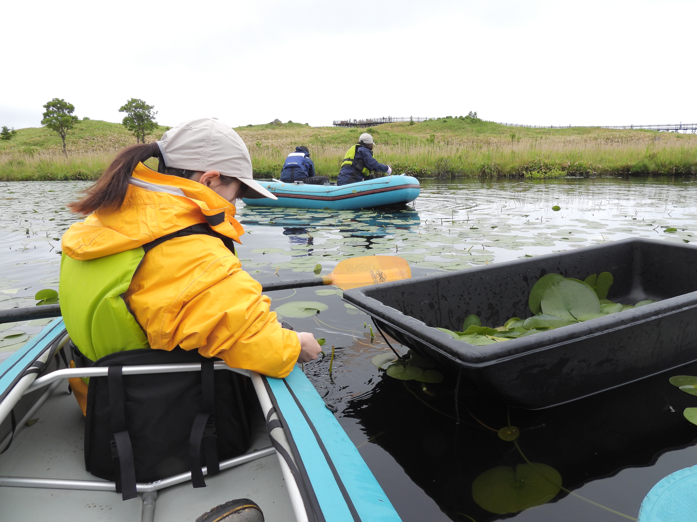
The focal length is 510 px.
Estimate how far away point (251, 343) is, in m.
1.24
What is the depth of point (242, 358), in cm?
125.7
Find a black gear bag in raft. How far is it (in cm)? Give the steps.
Location: (163, 419)
Opposite edges: (85, 433), (255, 398)
Size in pixels = √((255 - 85)² + (433 - 398)²) = 174 px
Actual size ≈ 42.7 cm
Distance from the camera = focal length · actual size / size in pixels = 510 · 42.7 / 174 = 125.2 cm
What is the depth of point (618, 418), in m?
1.77
